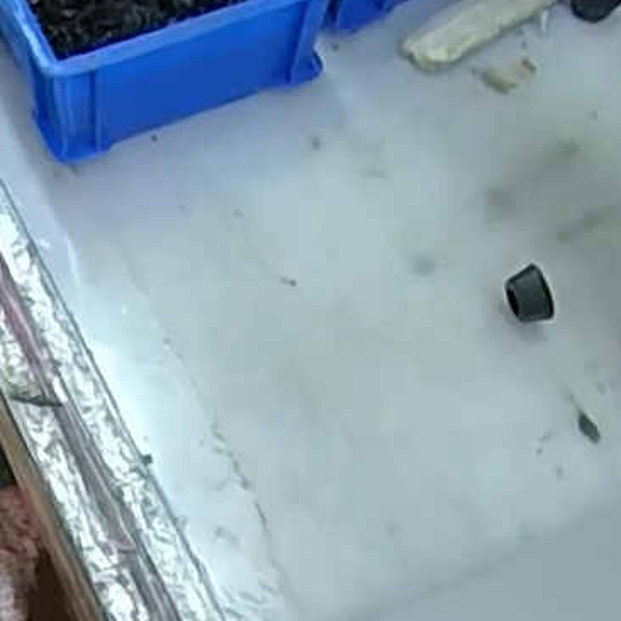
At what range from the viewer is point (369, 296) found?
443 mm

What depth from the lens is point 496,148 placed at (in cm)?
49.6

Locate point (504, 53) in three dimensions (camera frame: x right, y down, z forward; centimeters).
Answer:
(9.3, -12.6, 52.7)

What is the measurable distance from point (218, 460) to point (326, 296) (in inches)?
3.63

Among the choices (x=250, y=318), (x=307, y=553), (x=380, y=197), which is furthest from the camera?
(x=380, y=197)

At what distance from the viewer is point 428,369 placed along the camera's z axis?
0.431m

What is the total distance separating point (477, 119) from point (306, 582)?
0.815 feet

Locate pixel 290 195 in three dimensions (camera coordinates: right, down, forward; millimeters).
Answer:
(-11, -52, 463)

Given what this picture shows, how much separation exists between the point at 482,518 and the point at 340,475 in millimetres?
57

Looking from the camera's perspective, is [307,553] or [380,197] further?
[380,197]

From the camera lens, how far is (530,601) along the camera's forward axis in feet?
1.223

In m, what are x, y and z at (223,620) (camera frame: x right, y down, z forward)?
(-0.033, 0.116, 0.359)

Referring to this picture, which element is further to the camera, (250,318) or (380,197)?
(380,197)

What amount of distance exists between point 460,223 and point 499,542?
15.2 centimetres

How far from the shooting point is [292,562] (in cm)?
37.7

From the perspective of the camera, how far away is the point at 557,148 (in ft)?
1.649

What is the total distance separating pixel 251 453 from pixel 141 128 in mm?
171

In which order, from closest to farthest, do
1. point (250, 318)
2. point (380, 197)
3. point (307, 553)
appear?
1. point (307, 553)
2. point (250, 318)
3. point (380, 197)

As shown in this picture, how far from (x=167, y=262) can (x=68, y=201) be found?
5.8cm

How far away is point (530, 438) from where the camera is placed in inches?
16.53

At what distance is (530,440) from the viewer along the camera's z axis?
1.376 feet

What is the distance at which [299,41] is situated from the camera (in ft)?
1.525
